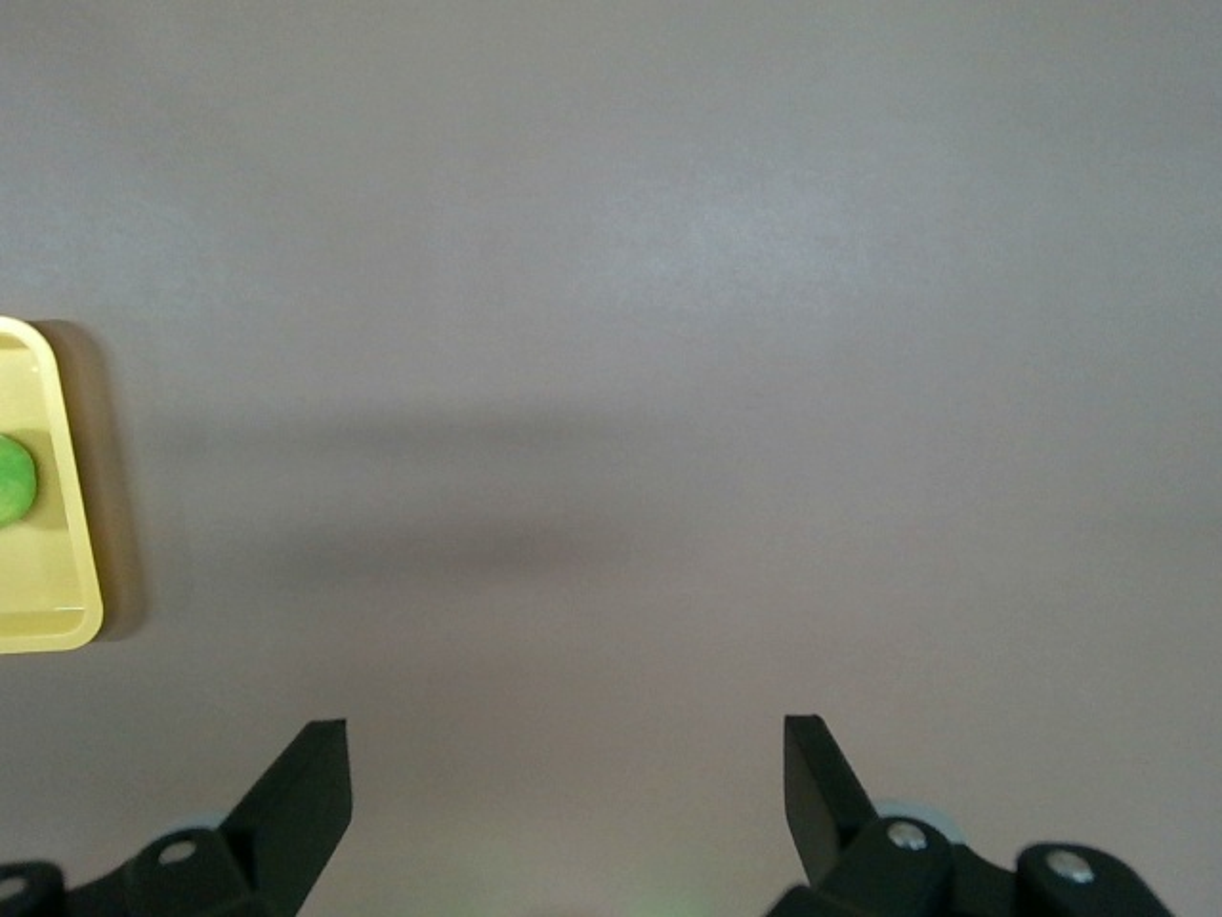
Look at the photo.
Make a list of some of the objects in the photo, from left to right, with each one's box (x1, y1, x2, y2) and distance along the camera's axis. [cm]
yellow tray: [0, 317, 103, 653], 60.9 cm
green ball: [0, 436, 38, 527], 55.3 cm

